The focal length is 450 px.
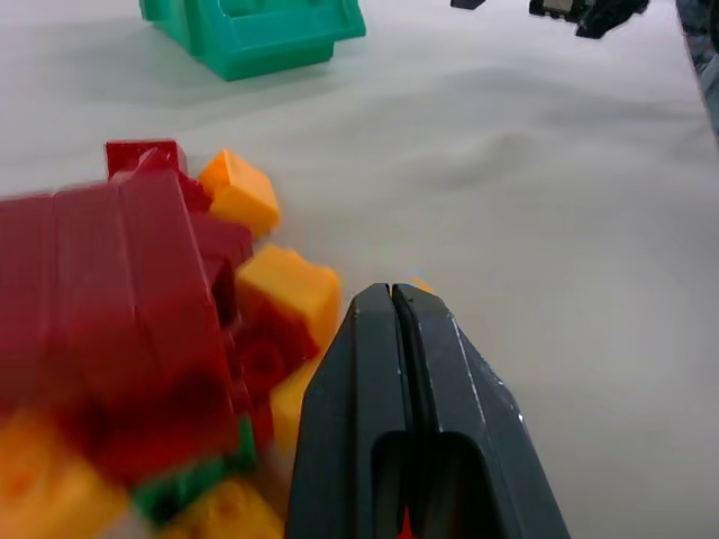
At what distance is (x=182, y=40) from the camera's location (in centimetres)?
31.4

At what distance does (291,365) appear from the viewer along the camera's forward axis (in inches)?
5.43

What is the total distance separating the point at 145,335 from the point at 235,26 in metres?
0.247

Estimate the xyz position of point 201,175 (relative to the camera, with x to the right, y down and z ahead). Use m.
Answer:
(-0.068, -0.041, 0.191)

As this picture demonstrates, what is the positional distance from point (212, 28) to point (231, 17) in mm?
28

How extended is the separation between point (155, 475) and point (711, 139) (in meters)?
0.366

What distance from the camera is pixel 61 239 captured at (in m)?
0.102

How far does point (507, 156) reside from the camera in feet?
0.836

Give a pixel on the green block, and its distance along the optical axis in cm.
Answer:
(185,486), 10.7 cm

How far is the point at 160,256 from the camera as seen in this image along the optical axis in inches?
3.99

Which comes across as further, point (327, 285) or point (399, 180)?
point (399, 180)

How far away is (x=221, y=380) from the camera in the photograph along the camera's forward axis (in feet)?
0.347

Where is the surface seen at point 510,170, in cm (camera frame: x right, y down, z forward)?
(8.3, -5.6, 24.3)

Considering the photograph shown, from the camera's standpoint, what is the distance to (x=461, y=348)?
7.0 cm

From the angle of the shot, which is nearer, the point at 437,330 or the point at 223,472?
the point at 437,330

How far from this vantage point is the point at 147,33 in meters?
0.353

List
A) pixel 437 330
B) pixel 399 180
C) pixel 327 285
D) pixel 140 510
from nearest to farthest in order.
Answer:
pixel 437 330
pixel 140 510
pixel 327 285
pixel 399 180

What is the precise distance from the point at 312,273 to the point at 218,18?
0.211 m
